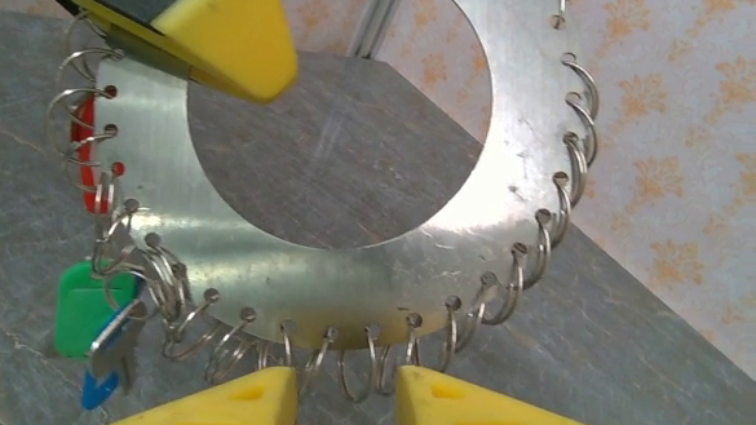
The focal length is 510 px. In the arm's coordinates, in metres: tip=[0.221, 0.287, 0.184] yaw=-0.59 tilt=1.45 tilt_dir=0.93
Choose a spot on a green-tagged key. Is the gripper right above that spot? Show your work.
Green-tagged key: pixel (82, 314)
Spot straight below the gripper: below the picture
Offset right in the picture ≈ -0.064 m
Offset up in the picture ≈ 0.050 m
Picture right, in the arm's axes = (cos(yaw), sin(yaw)) = (cos(-0.59), sin(-0.59)) = (0.831, -0.556)
Picture up, in the arm's axes = (-sin(yaw), cos(yaw)) = (0.556, 0.831)
Move = offset right × picture right + offset up × picture up = -0.064 × (0.831, -0.556) + 0.050 × (0.556, 0.831) = (-0.025, 0.077) m
New position = tip + move = (0.221, 0.287) + (-0.025, 0.077) = (0.196, 0.364) m
Length of the move = √((-0.025)² + 0.077²) = 0.081 m
Lined up (within 0.02 m)? 0.081 ≥ 0.02, so no
